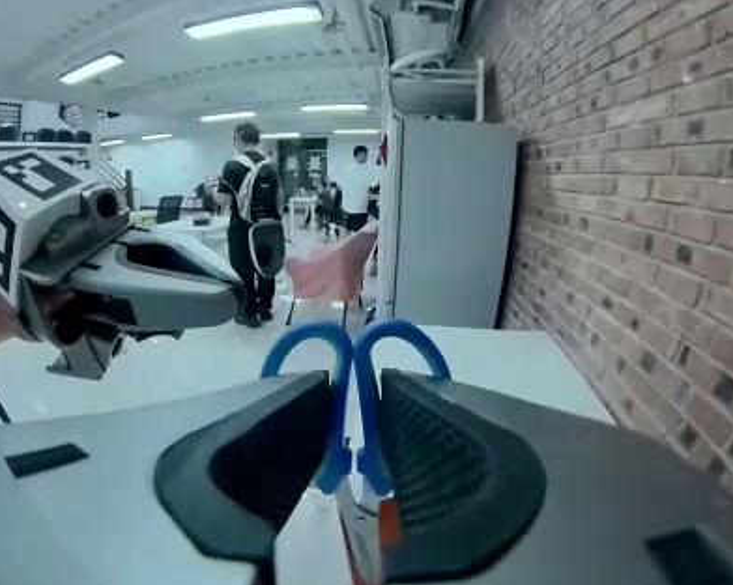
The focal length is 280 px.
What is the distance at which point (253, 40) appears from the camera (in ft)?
7.418

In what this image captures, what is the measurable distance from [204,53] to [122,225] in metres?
4.027

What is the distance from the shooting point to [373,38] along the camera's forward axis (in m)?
2.308

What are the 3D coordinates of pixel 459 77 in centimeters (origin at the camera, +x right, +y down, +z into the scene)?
(58.8, -128.3, 136.0)

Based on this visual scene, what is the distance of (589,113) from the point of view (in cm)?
59.8

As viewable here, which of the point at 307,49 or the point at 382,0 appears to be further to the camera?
the point at 307,49

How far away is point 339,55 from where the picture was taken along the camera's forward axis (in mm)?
2712

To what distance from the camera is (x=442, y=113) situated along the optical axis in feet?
6.244

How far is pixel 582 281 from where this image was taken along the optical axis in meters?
0.747

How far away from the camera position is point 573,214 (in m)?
0.774

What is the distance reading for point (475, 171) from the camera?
42.10 inches

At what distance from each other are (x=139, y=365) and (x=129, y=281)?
205.3 centimetres

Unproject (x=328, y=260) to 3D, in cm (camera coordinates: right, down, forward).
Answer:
(-29.4, -23.9, 214.0)

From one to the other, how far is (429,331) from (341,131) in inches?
151.57

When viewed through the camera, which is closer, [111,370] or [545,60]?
[545,60]

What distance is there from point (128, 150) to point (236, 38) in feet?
12.363

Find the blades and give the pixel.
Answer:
(361,552)

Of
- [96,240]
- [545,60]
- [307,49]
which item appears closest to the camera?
[96,240]
